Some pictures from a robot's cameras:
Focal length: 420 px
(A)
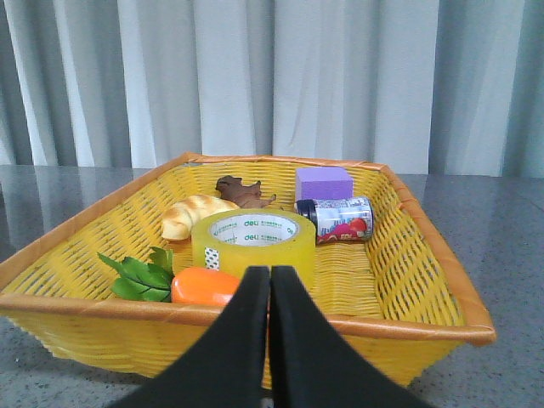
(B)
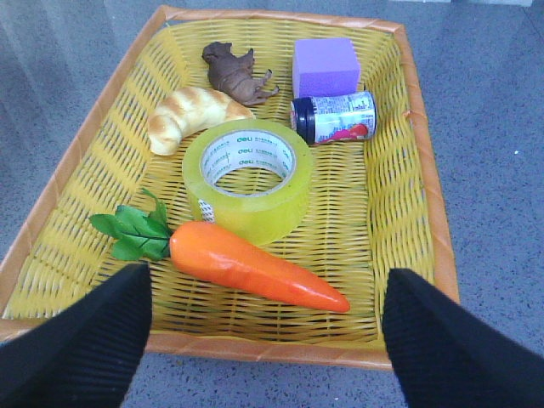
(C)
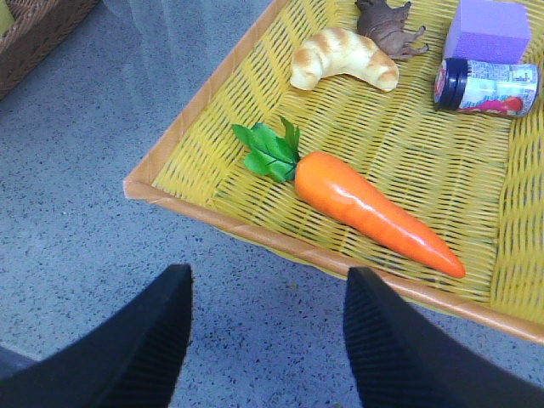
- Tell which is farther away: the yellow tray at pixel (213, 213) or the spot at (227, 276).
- The spot at (227, 276).
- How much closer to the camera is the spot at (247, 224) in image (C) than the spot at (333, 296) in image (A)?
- 3.9 inches.
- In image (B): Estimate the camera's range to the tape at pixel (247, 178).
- 15.8 inches.
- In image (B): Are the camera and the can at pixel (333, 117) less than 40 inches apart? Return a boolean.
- True
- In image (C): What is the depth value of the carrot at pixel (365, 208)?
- 11.9 inches.
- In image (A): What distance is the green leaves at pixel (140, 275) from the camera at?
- 12.6 inches.
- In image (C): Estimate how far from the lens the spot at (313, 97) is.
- 16.1 inches.
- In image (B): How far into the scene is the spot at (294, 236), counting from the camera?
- 14.1 inches.
